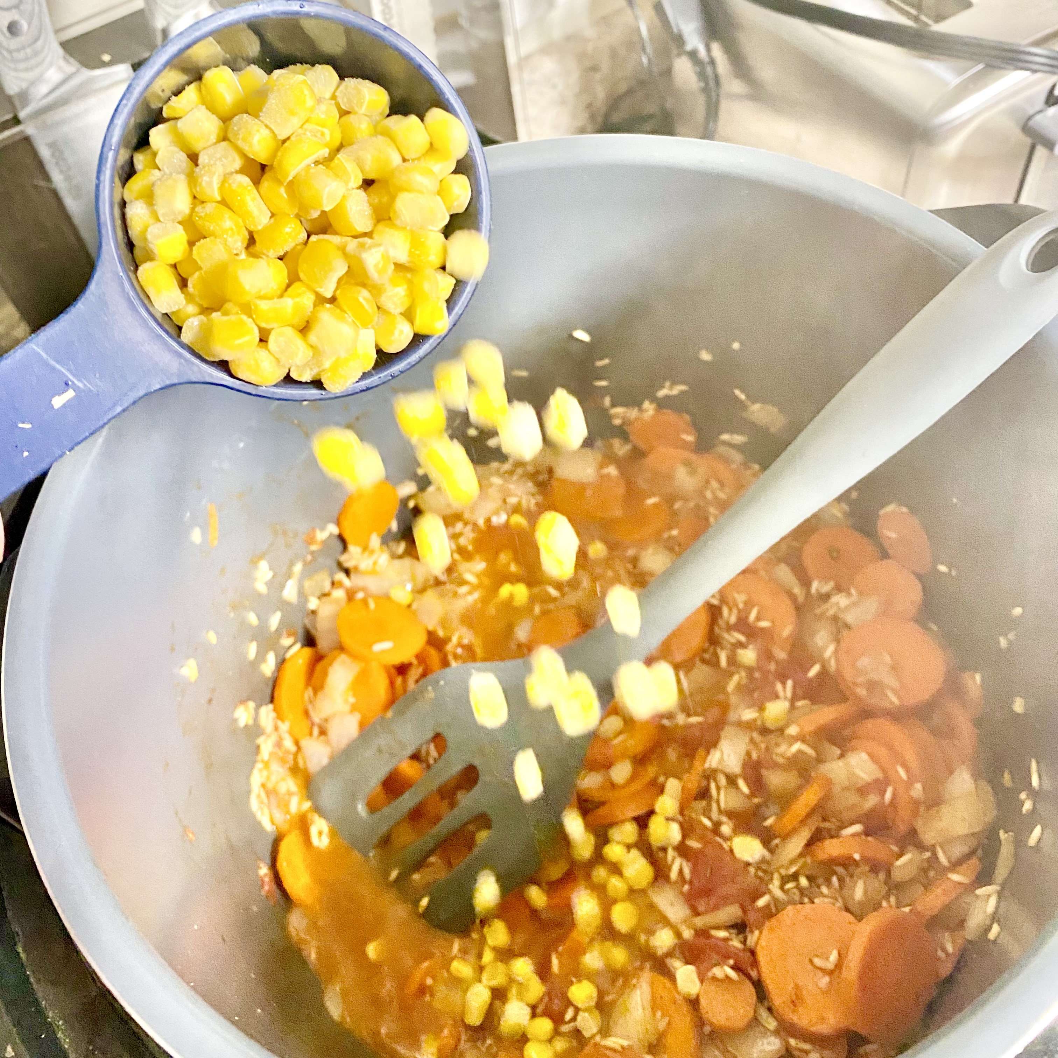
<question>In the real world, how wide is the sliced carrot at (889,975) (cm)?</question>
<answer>Close to 3.0 centimetres.</answer>
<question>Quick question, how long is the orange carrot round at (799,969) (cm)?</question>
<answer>Approximately 3.0 centimetres.</answer>
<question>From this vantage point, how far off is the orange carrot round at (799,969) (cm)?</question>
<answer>Somewhere near 31.6 centimetres.</answer>
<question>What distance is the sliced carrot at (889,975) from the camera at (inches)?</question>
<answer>About 12.1 inches.</answer>
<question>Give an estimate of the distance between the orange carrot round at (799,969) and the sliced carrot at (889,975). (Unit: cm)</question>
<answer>Around 2.1 centimetres, point to point.</answer>
